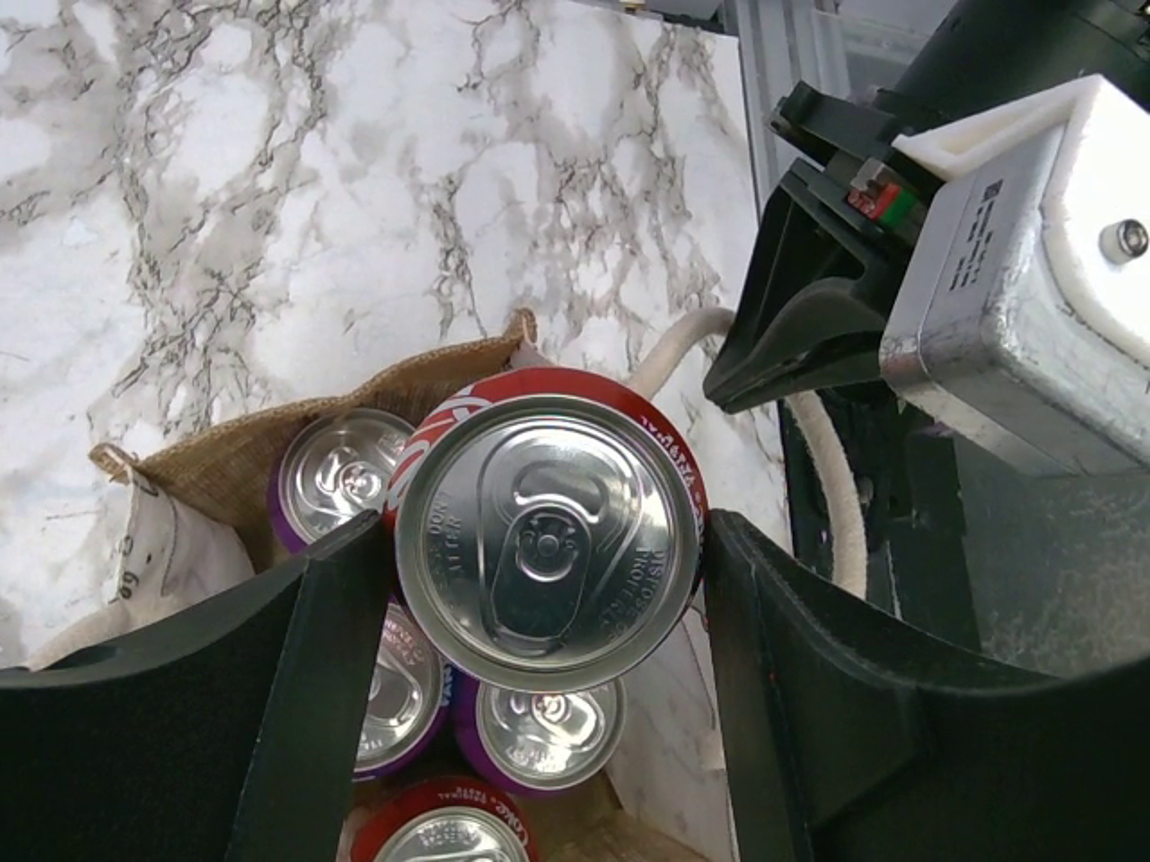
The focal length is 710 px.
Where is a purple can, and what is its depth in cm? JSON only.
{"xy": [532, 744], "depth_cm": 23.9}
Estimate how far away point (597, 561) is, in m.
0.126
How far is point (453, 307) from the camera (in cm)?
39.5
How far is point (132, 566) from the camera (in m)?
0.190
